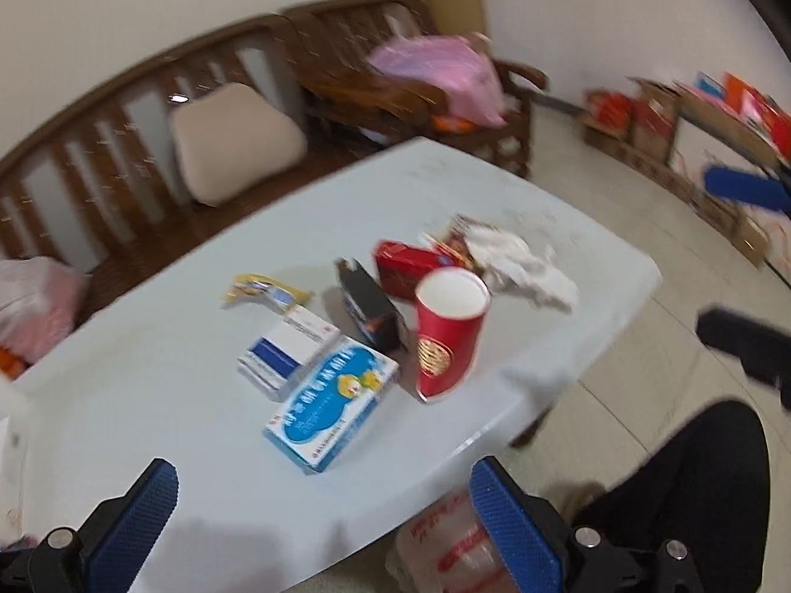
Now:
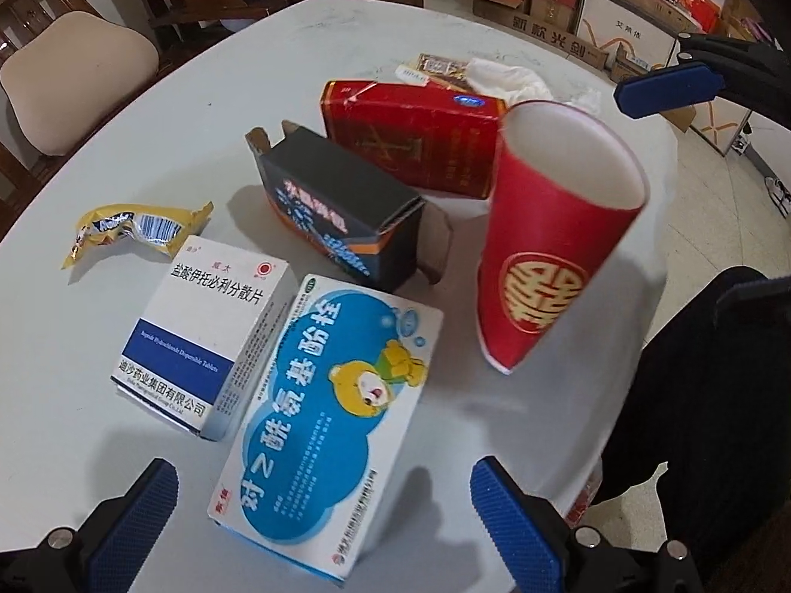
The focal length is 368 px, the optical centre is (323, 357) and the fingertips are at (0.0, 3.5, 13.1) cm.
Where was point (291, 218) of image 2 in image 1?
[348, 308]
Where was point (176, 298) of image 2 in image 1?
[282, 332]
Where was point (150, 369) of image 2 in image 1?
[261, 359]
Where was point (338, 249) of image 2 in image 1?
[362, 327]
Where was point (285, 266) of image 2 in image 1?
[336, 330]
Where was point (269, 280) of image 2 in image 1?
[327, 334]
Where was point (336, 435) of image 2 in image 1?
[332, 402]
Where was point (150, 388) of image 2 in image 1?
[258, 367]
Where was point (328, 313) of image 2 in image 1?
[346, 353]
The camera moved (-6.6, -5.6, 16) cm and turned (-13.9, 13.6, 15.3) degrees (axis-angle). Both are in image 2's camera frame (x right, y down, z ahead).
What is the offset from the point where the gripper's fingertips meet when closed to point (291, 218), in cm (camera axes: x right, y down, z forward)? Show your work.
Same point in image 1: (348, 308)
Lens distortion: small
Without the rotation = (348, 308) rotated by (13.9, -13.6, -15.3) degrees = (232, 218)
Parallax in x = 232 − 291 = -59 px
Pixels from centre = 232 − 323 = -91 px
Depth = (focal length × move right − pixels from centre × move ahead) / parallax = (368 × (-6.6) − (-91) × 16) / (-59) = (-2428.8 − (-1456)) / (-59) = -972.8 / (-59) = 16.5 cm
Right of the camera ≈ -1.5 cm
Down from the camera ≈ -6.6 cm
Offset = (right, down, depth) − fingertips = (-1.5, -6.6, 16.5) − (0.0, 3.5, 13.1) = (-1.5, -10.1, 3.4) cm
If I closed now, would that point be between the fingertips? no
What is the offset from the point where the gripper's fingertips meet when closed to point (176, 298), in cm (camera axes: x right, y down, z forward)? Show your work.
Same point in image 1: (282, 332)
Lens distortion: too large to triangulate
Depth by eye ≈ 16.1 cm
Right of the camera ≈ -6.9 cm
Down from the camera ≈ -2.8 cm
Offset = (right, down, depth) − fingertips = (-6.9, -2.8, 16.1) − (0.0, 3.5, 13.1) = (-6.9, -6.3, 3.0) cm
If I closed now, would that point be between the fingertips? no
